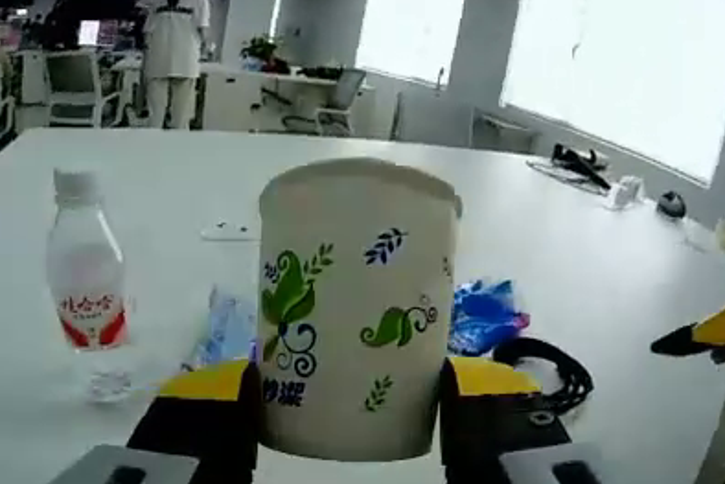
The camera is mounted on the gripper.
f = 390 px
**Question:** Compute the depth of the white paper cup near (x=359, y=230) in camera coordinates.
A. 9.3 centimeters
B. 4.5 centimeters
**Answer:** A

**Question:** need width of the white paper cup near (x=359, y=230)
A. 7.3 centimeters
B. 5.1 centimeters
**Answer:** B

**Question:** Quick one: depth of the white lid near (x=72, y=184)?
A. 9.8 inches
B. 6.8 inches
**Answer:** B

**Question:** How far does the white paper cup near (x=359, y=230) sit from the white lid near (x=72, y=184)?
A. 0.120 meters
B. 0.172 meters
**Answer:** B

